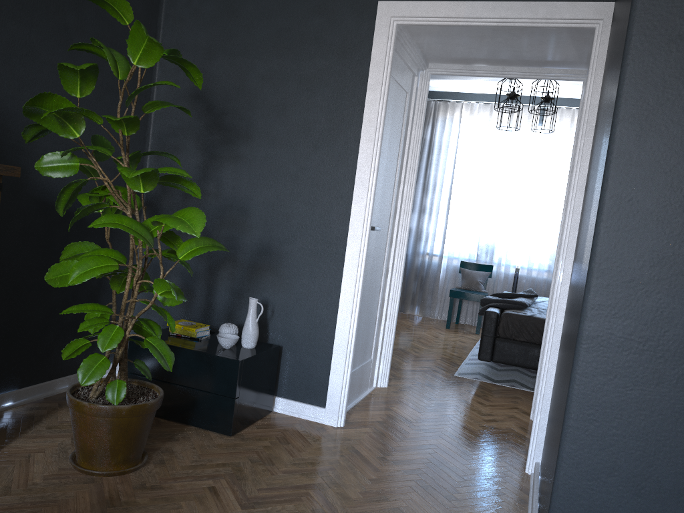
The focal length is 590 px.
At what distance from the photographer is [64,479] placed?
7.51 feet

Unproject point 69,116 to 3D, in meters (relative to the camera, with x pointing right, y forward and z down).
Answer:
(-1.06, 2.29, -0.58)

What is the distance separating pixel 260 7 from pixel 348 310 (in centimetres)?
178

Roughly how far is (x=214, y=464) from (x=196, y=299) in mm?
1213

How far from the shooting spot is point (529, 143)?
23.6 ft

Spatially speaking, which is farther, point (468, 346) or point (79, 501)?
point (468, 346)

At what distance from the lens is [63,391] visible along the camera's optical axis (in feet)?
10.6

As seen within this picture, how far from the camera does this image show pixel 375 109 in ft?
10.2

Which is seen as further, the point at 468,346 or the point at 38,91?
the point at 468,346

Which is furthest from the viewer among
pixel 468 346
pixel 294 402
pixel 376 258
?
pixel 468 346

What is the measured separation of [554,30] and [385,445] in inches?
91.0

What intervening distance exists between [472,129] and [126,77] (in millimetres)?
5736

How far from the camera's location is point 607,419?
5.81 feet

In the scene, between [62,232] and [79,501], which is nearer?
[79,501]

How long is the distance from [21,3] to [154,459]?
2119 millimetres

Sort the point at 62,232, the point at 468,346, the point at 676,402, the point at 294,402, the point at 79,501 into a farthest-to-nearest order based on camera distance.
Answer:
the point at 468,346 → the point at 294,402 → the point at 62,232 → the point at 79,501 → the point at 676,402

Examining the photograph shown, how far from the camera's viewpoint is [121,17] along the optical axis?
2.39 m

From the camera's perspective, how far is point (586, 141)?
2.78m

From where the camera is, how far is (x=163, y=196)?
3.60 metres

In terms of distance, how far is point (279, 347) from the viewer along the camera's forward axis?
10.8ft

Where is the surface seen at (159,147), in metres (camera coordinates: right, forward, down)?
(-1.11, 3.60, -0.72)

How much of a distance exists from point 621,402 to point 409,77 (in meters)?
2.63

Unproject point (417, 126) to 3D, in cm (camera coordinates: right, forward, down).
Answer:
(51, 400, -94)
